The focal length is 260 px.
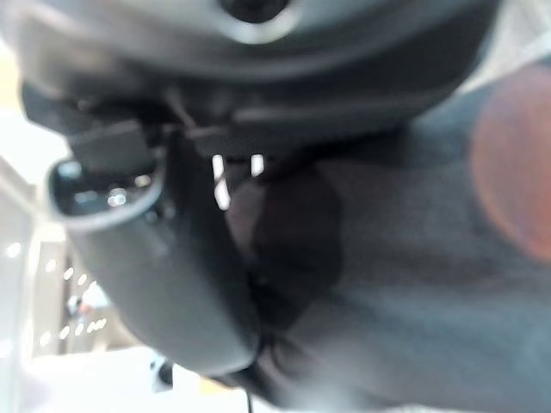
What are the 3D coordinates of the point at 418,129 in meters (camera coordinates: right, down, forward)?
(0.049, -0.029, 0.089)

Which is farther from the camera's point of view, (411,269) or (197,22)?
(411,269)

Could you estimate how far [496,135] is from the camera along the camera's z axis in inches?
2.99

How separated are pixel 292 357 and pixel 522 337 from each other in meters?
0.070

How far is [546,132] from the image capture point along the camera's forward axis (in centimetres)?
6.9

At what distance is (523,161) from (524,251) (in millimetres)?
25

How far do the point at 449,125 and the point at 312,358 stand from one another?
0.303 feet

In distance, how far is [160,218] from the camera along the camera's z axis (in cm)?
6.0

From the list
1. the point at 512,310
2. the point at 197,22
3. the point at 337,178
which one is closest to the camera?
the point at 197,22

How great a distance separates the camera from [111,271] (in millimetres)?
66

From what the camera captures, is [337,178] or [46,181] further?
[337,178]

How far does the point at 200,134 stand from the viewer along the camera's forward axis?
70 mm

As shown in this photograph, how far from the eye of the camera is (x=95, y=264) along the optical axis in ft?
0.211

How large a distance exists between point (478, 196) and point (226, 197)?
0.098 metres

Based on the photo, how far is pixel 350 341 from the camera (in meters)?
0.086

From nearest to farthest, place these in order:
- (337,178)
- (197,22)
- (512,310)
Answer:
(197,22), (512,310), (337,178)

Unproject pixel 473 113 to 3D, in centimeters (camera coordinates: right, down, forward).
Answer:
(6.2, -3.2, 8.1)

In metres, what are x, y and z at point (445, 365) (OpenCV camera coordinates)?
(0.050, 0.044, 0.076)

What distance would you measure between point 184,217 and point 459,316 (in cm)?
8.1

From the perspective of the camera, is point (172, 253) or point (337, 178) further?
point (337, 178)

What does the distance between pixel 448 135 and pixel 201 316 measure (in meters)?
0.097

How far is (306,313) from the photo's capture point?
9.3 cm

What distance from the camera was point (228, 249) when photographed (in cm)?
8.0
